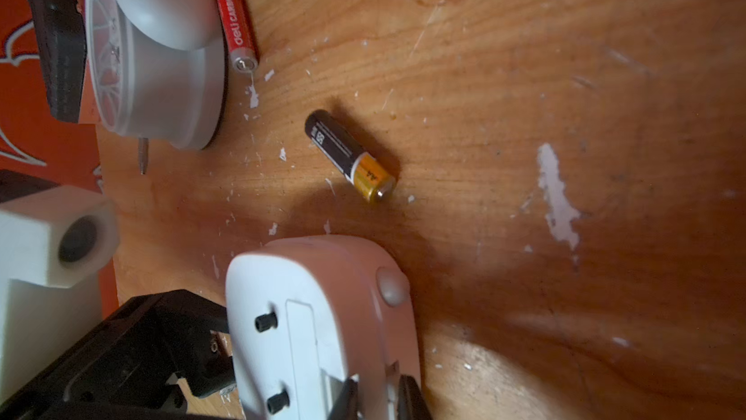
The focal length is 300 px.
**With pixel rows counted downward from the top edge, which has the smaller row number, the red battery at <237, 32> or the black-and-gold AA battery at <354, 162>?**
the red battery

**Does moving the red battery at <237, 32> a short way to the left in the image take it farther from the black-and-gold AA battery at <354, 162>?**
yes

**If a caption for this image read 'the red battery at <237, 32> is on the left, the black-and-gold AA battery at <354, 162> is on the right', would the caption contain an error?**
no

